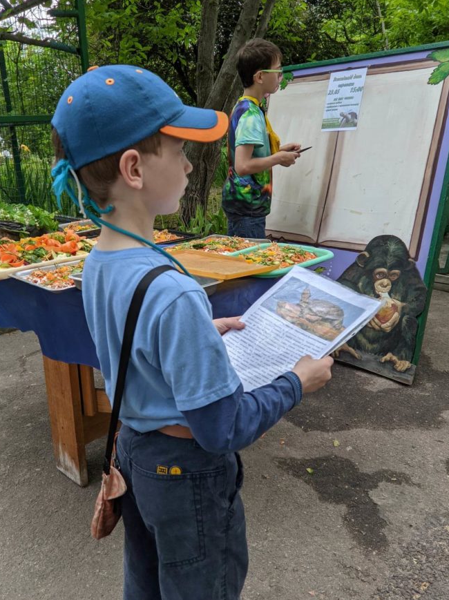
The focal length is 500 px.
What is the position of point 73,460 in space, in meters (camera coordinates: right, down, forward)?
(-0.73, 0.77, 2.42)

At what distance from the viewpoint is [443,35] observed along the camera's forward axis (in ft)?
28.8

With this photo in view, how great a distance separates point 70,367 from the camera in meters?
2.23

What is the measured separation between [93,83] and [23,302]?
1525 millimetres

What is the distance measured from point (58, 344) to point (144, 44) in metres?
7.73

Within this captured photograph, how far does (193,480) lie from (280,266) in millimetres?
1233

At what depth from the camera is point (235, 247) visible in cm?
262

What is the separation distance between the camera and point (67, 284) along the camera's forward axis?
2027mm

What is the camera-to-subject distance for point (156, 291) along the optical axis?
88 cm

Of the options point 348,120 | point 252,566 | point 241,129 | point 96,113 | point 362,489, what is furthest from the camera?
point 348,120

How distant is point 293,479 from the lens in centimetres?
250

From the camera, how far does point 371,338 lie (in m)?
3.52

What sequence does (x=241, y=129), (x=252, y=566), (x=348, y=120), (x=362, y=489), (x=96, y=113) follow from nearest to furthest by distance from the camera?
(x=96, y=113) → (x=252, y=566) → (x=362, y=489) → (x=241, y=129) → (x=348, y=120)

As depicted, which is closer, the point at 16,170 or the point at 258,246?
the point at 258,246

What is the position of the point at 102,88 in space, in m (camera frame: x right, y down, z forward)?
(-0.22, -0.39, 0.90)

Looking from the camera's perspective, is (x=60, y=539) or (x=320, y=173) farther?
(x=320, y=173)

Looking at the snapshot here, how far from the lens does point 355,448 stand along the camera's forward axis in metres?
2.73

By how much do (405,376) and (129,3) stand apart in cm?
606

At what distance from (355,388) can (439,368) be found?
0.73 metres

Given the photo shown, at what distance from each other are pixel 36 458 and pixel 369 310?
7.08 feet

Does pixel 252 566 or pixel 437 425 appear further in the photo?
pixel 437 425

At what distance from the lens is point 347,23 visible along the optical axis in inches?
411

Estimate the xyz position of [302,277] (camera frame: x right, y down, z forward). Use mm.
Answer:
(215, -64, 1393)
